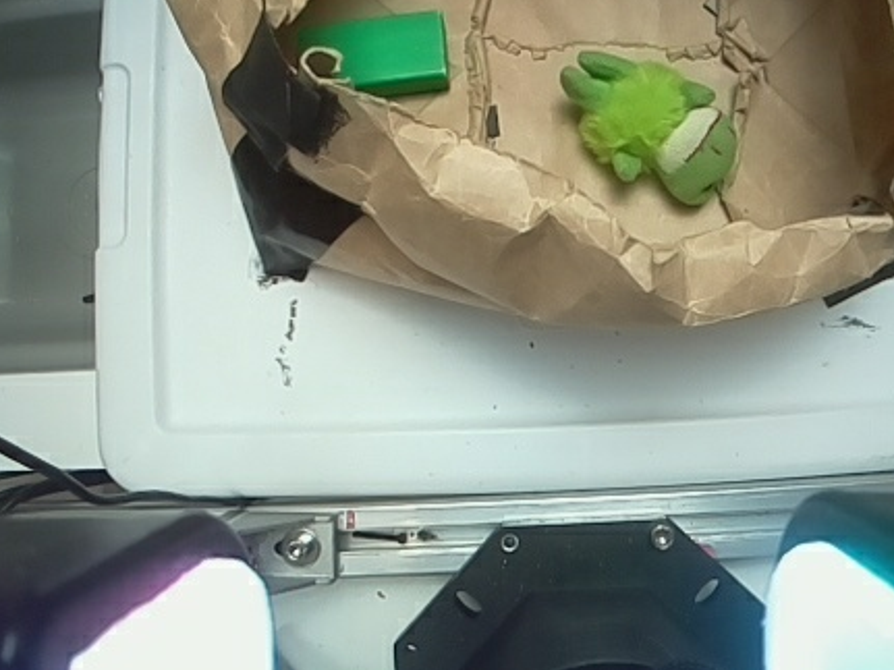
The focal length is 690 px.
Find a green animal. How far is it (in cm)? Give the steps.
Pixel: (652, 121)
Edge pixels: (567, 94), (734, 156)
Span in the image = sqrt((734 - 567)^2 + (156 - 94)^2) = 178 px
Real span: about 7.4 cm
Distance = focal length * real span / span in the image = 690 * 7.4 / 178 = 28.7 cm
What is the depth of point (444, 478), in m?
0.298
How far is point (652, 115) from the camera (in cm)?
27.3
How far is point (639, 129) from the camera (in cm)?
27.5
